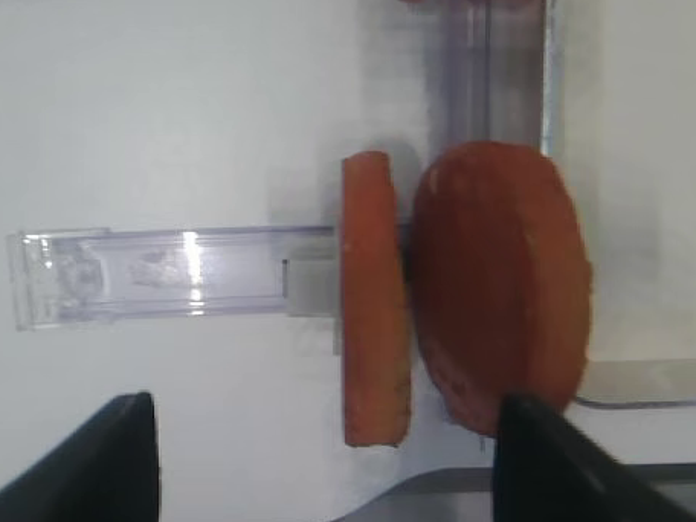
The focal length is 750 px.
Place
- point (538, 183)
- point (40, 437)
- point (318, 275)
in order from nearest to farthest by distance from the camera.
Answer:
point (538, 183) → point (318, 275) → point (40, 437)

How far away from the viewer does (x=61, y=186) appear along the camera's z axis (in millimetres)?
287

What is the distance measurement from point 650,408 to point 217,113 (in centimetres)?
19.7

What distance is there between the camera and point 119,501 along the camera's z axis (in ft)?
0.324

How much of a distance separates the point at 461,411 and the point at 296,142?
0.117 metres

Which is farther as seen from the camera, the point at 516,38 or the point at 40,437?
the point at 40,437

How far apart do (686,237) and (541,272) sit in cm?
12.6

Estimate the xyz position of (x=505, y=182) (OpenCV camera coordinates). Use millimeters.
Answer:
(45, -22, 214)

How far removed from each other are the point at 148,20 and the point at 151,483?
0.209 meters

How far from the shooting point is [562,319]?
0.665ft

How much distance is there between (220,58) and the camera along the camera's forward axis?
0.280 metres

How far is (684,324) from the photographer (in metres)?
0.305

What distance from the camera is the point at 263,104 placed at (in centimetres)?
28.4

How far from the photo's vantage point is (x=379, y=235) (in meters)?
0.200

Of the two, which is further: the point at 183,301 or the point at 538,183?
the point at 183,301

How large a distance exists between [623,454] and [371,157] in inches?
7.05

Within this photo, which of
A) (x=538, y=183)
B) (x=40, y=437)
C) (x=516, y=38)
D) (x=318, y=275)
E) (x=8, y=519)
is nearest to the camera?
(x=8, y=519)

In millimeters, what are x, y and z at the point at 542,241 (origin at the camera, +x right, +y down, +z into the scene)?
(52, -5, 201)

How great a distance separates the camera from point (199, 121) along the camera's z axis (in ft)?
0.932

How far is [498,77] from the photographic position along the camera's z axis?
0.284m

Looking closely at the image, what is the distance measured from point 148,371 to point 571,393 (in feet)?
0.555

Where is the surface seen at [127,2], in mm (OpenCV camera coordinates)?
(-82, -96, 275)
